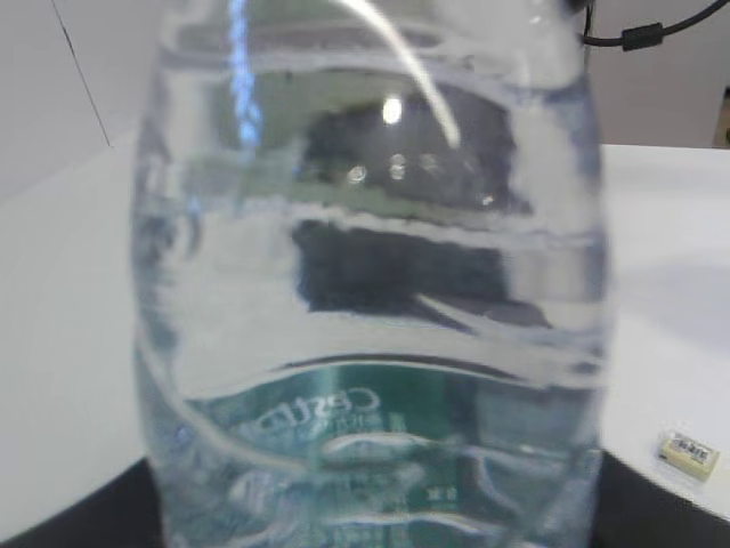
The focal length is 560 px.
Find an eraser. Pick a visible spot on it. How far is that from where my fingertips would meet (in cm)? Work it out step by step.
Where the fingertips would meet: pixel (376, 402), depth ~ 12.0 cm
Eraser: pixel (687, 453), depth ~ 39.2 cm
Forward = object depth - fingertip depth = 39.2 - 12.0 = 27.2 cm
Right of the fingertips ~ 22.0 cm
Down from the fingertips ~ 10.6 cm
Total distance = sqrt(forward**2 + right**2 + down**2) = sqrt(27.2**2 + 22.0**2 + 10.6**2) = 36.6 cm
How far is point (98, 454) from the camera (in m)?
0.469
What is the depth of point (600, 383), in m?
0.466
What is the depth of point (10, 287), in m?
0.693
